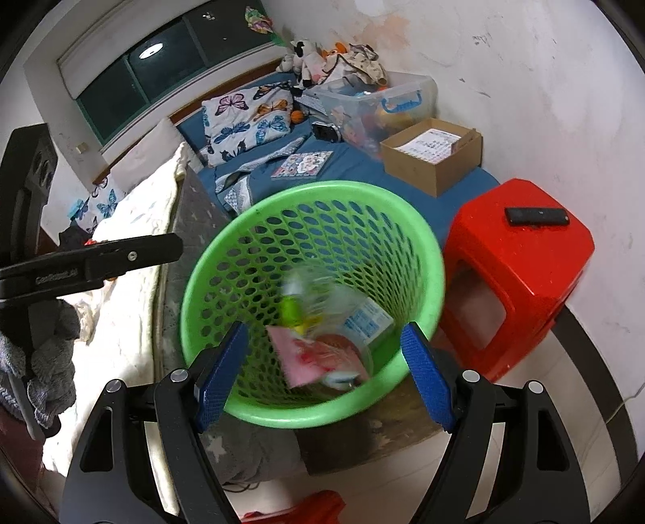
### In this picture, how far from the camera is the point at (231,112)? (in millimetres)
1256 millimetres

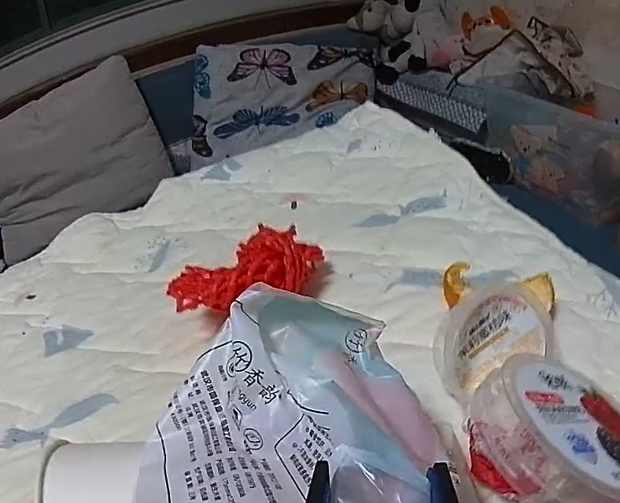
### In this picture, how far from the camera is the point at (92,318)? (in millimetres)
367 millimetres

